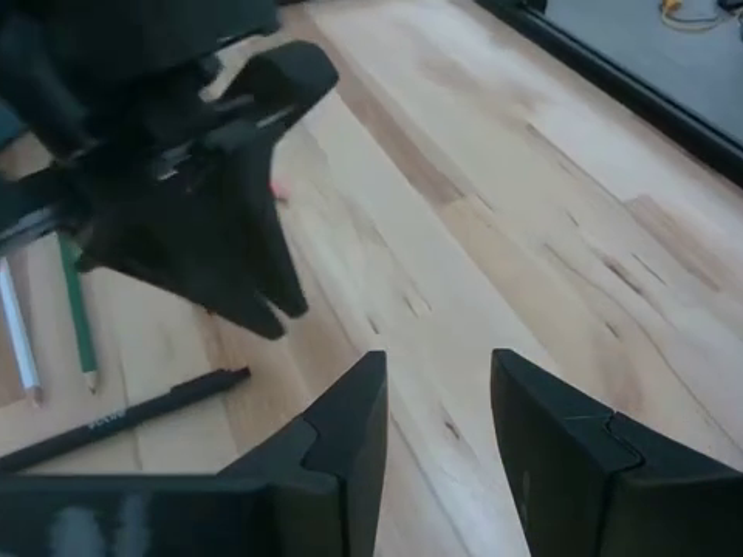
How big is the sideways gap from the hand to the white pencil at (x=13, y=333), and which way? Give it in metres. Round it. Positive means right.
-0.23

Tell me the sideways offset of the green pencil at (x=75, y=291) relative to the end effector. Give it in metres. Round it. Count right as positive.
-0.21

In gripper coordinates, how is the dark pencil at (x=215, y=381) offset from the fingertips? Give it in metres. Round it. Positive means right and down and forward.
(-0.11, 0.09, 0.14)

How far should the end effector advance along its axis to be level with the white pencil at (x=13, y=333)? Give it in metres. Round it.
0.16

Moving forward 0.09 m along where it's aimed, does the hand stay short of the green pencil at (x=75, y=291)? (Y/N)
Y

